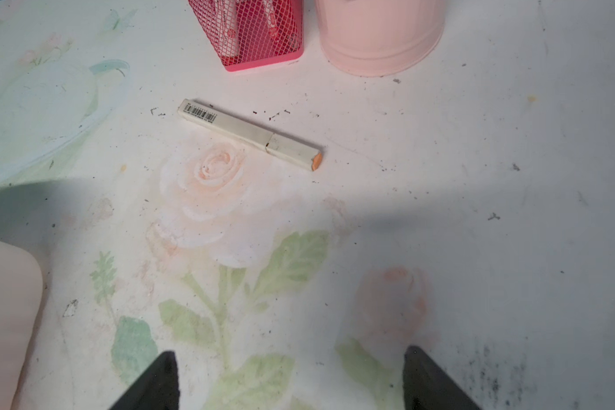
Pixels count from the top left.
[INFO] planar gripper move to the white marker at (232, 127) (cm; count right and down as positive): -4.0, -2.6
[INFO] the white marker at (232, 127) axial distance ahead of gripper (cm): 16.3
